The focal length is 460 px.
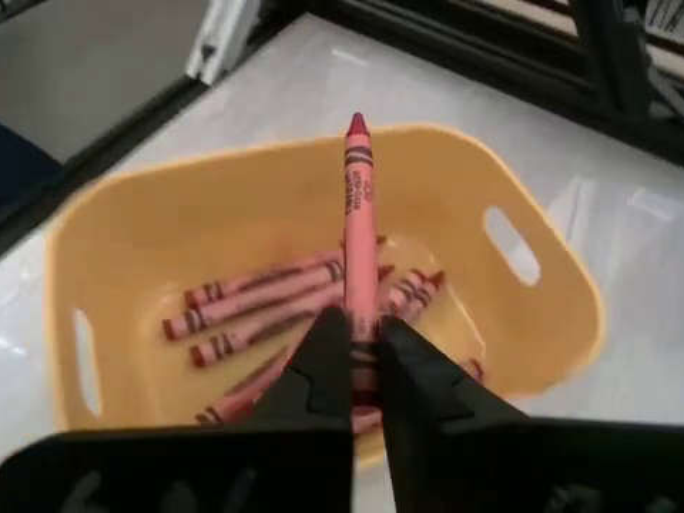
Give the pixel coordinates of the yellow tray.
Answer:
(285, 157)

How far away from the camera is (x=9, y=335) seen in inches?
6.74

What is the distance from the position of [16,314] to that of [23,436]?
0.05 meters

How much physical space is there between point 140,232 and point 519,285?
0.447 feet

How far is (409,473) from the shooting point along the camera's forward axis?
77 mm

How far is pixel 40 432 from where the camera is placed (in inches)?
6.04

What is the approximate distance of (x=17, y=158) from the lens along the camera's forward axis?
40.2cm

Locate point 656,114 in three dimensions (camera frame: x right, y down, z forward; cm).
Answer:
(18.2, -8.3, 27.6)

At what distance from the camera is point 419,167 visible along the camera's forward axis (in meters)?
0.19

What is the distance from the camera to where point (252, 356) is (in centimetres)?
17.1

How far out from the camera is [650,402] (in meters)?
0.20

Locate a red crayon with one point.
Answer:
(356, 214)

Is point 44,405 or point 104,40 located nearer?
point 44,405

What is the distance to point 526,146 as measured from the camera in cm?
27.8

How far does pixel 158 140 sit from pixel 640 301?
0.824ft

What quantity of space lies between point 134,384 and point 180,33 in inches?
66.15

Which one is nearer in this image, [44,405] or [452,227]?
[44,405]

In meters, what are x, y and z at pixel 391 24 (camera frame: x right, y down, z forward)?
(0.032, -0.154, 0.307)

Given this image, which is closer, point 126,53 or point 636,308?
point 636,308
